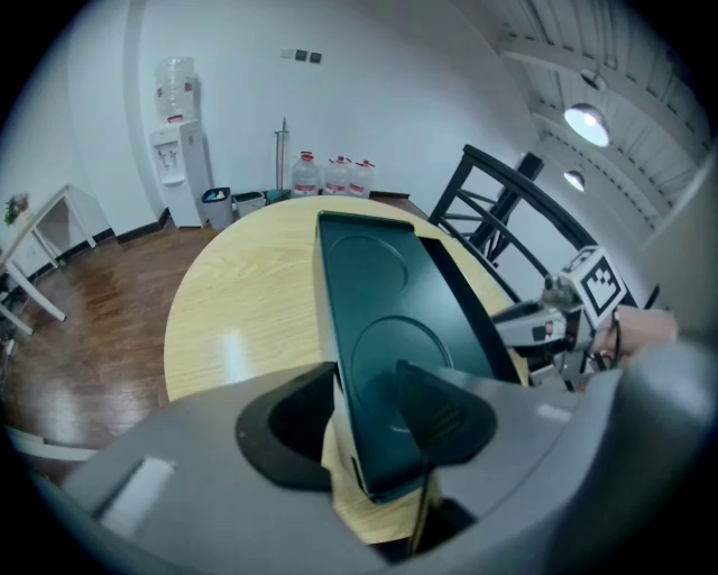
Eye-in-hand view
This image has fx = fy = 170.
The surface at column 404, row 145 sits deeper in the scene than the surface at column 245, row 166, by 47.6 cm.
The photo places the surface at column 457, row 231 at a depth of 79.6 cm.
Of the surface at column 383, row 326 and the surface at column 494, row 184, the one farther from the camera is the surface at column 494, row 184.
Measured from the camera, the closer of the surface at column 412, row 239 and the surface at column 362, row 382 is the surface at column 362, row 382.
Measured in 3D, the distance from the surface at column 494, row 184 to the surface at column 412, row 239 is 383.3 cm.
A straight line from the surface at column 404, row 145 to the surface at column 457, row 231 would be 157.0 cm long.
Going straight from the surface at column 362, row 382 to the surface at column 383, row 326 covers 4.6 cm.
